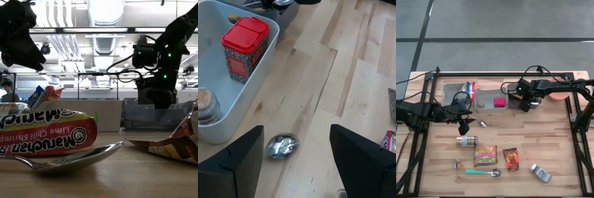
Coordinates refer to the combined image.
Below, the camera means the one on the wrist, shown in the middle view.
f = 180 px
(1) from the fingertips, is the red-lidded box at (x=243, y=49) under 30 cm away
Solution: yes
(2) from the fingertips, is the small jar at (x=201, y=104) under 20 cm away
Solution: yes
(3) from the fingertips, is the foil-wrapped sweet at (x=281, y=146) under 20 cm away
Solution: yes
